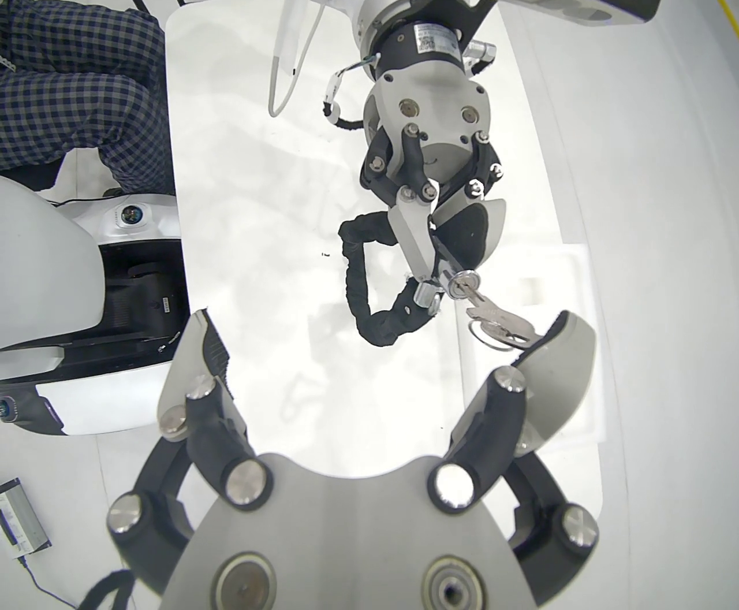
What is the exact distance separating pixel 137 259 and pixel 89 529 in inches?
42.78

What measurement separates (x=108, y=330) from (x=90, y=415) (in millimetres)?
205

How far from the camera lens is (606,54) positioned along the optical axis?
121.7 centimetres

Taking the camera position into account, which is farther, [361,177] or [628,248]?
[628,248]

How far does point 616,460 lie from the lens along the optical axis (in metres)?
1.034

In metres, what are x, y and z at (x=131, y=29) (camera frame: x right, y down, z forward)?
(-0.446, -0.511, 0.485)

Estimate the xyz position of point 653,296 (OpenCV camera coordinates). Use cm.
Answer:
(128.7, 2.4, 111.4)

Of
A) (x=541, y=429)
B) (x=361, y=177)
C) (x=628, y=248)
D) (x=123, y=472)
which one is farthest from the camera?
(x=628, y=248)

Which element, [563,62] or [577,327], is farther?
[563,62]

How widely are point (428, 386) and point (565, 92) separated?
1.542 metres

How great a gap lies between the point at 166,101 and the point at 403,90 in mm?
652

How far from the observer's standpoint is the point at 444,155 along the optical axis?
0.548 feet

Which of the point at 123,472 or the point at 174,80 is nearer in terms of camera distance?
the point at 174,80

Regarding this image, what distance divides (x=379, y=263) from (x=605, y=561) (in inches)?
65.14

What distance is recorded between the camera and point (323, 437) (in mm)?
405

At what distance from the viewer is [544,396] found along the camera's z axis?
7.6 cm

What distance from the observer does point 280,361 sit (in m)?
0.408

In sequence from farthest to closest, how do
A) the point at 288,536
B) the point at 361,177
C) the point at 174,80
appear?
1. the point at 174,80
2. the point at 361,177
3. the point at 288,536

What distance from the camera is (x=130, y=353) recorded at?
2.230 ft

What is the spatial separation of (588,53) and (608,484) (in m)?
1.964

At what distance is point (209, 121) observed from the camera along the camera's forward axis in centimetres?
41.6

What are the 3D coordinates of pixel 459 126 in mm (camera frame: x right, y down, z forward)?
(60, -100, 164)

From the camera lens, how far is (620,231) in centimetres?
113.0
